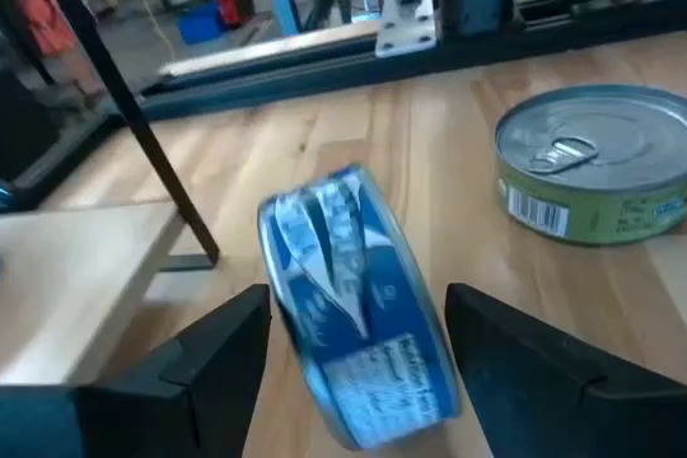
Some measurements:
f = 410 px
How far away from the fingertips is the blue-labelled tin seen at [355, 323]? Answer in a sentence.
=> That's about 0.6 inches.
